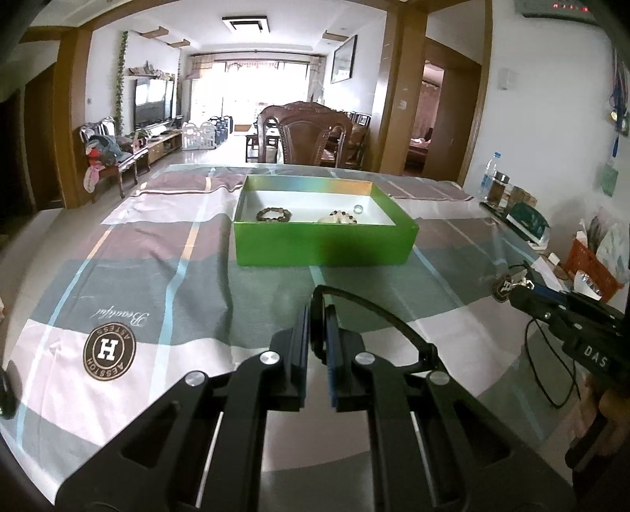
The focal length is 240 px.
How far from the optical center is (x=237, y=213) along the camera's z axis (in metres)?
0.33

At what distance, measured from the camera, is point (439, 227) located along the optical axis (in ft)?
1.77

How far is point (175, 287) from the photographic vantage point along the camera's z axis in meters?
0.28

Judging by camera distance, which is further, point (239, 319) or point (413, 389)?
point (239, 319)

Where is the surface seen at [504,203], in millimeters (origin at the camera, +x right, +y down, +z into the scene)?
(812, -198, 792)

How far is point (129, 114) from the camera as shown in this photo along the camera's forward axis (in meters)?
2.56

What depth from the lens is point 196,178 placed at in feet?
2.01

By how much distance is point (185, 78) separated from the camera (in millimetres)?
4032

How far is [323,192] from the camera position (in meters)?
0.50

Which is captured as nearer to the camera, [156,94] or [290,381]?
[290,381]

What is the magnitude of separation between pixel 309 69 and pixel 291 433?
6326mm

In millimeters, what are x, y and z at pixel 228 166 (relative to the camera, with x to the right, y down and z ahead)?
(-280, -268, 719)

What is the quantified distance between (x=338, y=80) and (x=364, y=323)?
4.68 m

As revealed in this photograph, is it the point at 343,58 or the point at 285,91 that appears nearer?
the point at 343,58

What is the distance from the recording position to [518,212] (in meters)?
0.57

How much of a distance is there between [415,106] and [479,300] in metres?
2.31

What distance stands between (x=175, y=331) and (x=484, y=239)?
687 mm

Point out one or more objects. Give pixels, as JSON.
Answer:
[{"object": "black watch strap", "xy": [317, 315]}]
